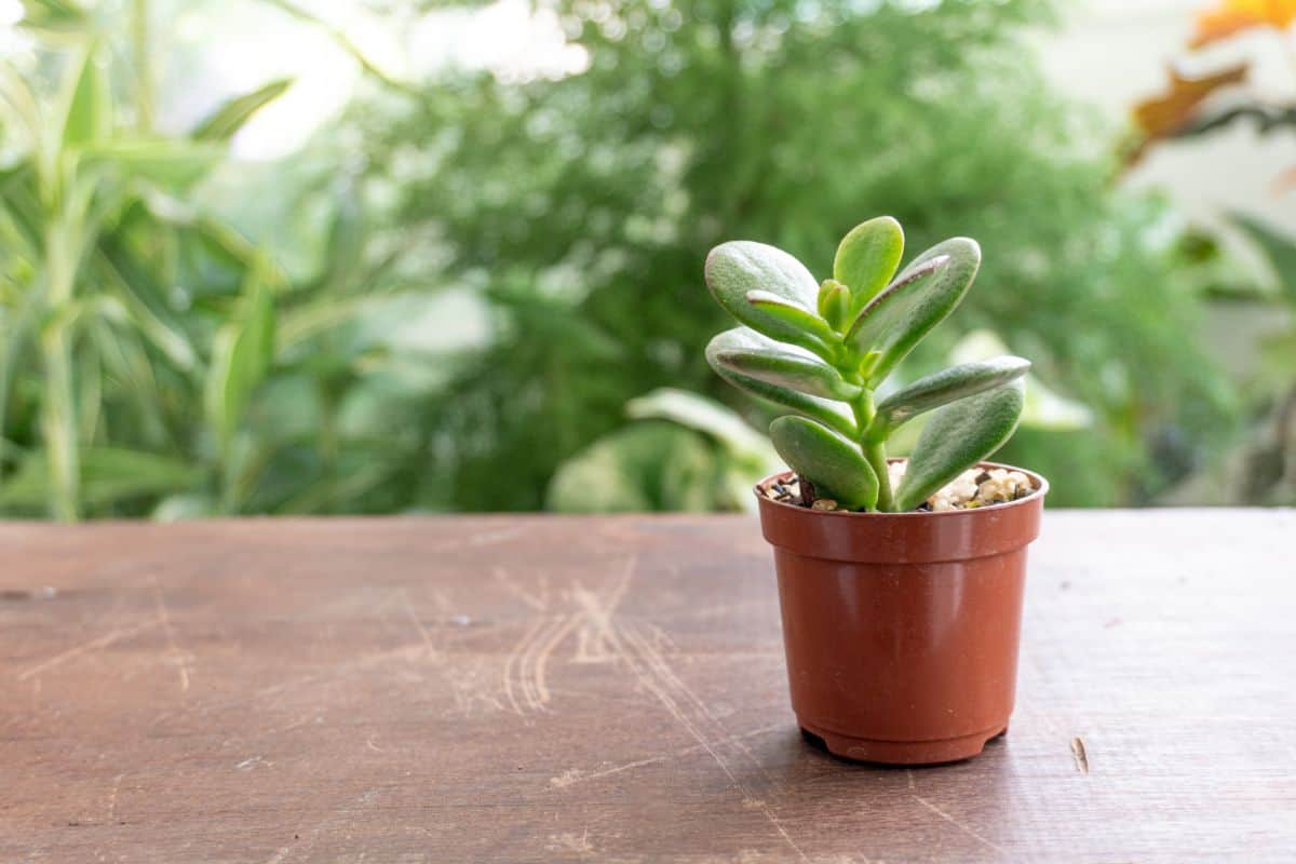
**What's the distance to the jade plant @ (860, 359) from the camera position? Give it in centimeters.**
It's roughly 36 cm from the lens.

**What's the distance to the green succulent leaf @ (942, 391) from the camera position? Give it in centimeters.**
It's roughly 34 cm from the lens.

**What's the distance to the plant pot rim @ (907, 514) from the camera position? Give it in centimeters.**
It's roughly 36 cm from the lens.

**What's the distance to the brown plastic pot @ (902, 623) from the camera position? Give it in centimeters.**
It's roughly 37 cm from the lens.

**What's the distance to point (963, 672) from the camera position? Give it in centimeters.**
It's roughly 37 cm from the lens.

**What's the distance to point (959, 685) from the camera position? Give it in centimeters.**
It's roughly 37 cm from the lens.

